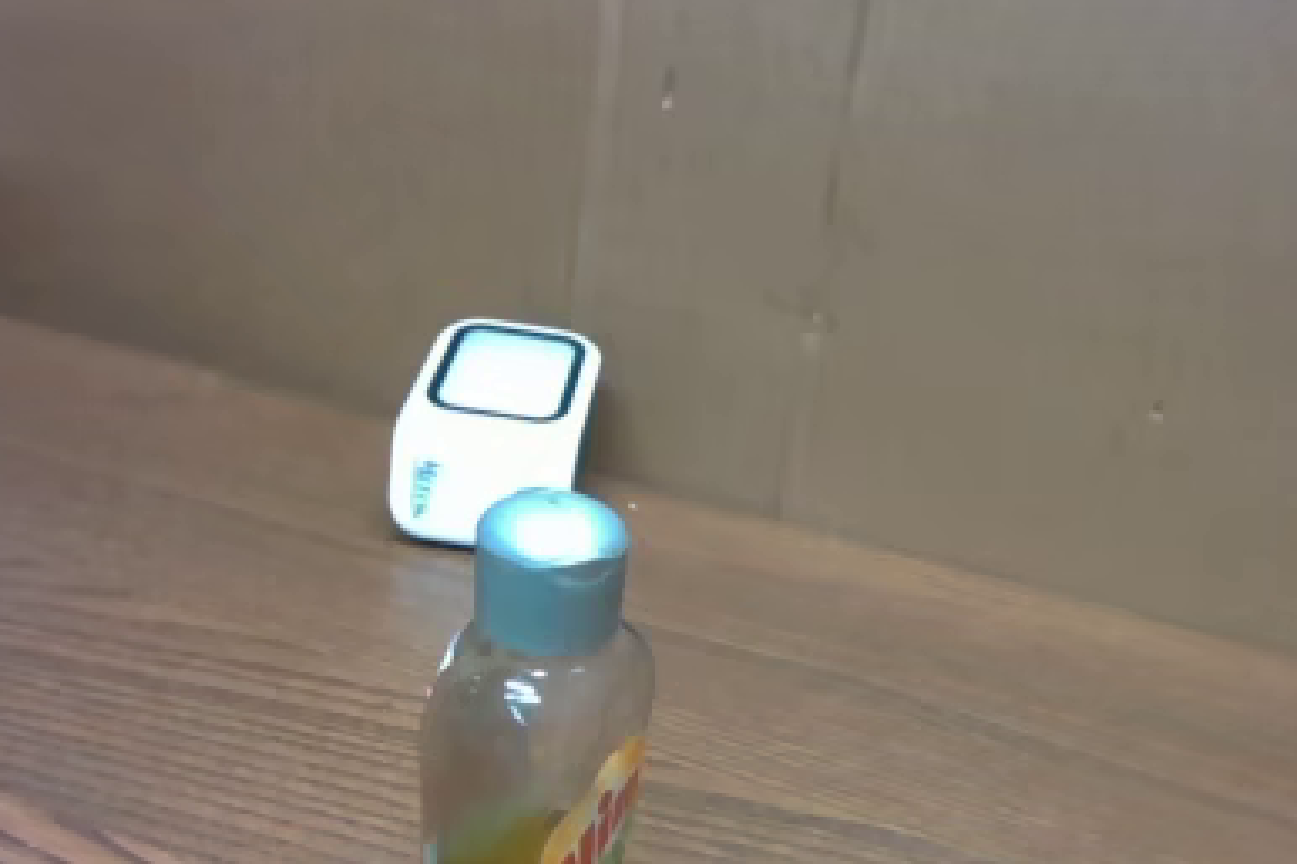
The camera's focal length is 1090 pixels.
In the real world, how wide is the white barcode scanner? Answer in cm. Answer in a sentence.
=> Edge to edge, the white barcode scanner spans 9.0 cm.
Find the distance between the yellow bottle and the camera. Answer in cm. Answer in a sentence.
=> By my estimate, the yellow bottle is 22.3 cm from the camera.
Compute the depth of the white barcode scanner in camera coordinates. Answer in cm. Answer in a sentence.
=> Relative to the camera, the white barcode scanner sits at a depth of 55.2 cm.
